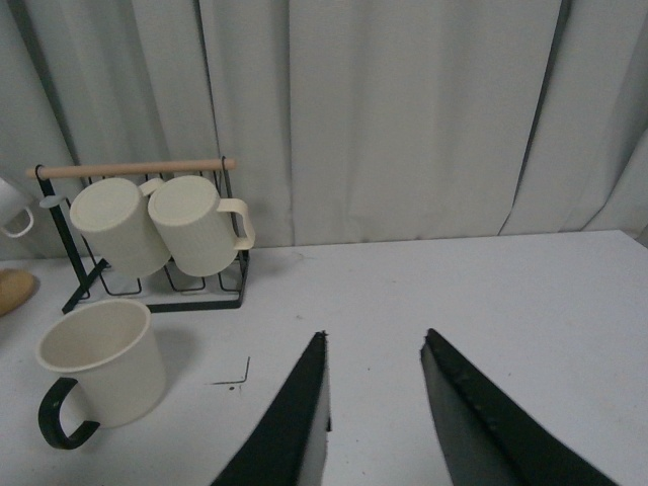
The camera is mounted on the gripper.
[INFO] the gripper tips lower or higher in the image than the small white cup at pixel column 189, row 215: Lower.
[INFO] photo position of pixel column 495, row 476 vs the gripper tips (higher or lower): Lower.
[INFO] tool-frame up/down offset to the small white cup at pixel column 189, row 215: 11.1 centimetres down.
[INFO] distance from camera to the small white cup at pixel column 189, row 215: 41.9 centimetres.
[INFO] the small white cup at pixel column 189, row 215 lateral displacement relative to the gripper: 14.9 centimetres to the left.
